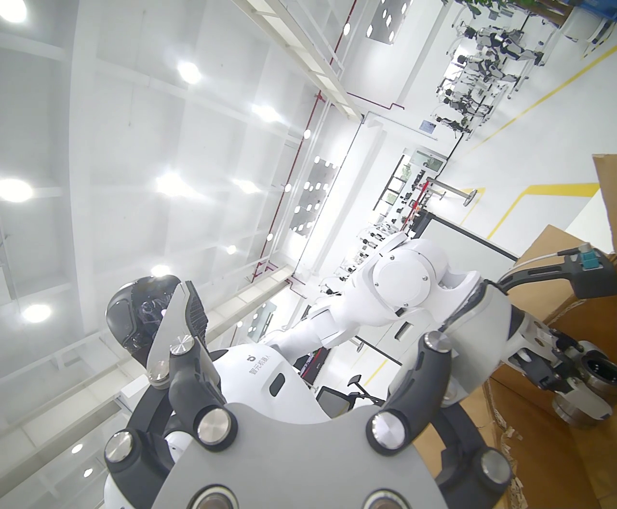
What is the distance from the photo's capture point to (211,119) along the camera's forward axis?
3.16 meters

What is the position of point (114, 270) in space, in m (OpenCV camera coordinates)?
(-2.662, 0.412, 2.886)

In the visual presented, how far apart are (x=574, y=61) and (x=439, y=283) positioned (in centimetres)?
420.8

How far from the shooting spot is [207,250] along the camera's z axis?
161.96 inches

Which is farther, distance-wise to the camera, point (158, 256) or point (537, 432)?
point (158, 256)

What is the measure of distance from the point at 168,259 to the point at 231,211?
1291 mm

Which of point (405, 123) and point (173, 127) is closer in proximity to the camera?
point (173, 127)

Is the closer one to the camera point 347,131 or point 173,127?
point 173,127

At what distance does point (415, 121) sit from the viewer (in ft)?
15.74

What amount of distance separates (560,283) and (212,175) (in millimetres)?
3933

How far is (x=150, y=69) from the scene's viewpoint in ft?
7.64

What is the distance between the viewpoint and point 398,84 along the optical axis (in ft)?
15.28

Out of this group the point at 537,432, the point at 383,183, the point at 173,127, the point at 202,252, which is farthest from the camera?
the point at 383,183

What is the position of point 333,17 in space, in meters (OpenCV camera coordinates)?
(0.230, -3.737, 3.868)

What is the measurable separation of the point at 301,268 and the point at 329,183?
240.7 cm

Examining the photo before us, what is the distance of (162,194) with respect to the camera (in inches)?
119.32

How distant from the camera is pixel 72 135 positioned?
6.654 feet

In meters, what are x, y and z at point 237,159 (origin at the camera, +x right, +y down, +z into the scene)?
(-1.317, -1.304, 3.824)

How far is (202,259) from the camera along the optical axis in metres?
4.10

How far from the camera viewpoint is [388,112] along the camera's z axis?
493.9cm

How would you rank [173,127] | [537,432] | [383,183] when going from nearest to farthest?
1. [537,432]
2. [173,127]
3. [383,183]

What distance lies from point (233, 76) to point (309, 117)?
6.561ft

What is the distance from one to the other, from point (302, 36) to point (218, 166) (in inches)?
82.68
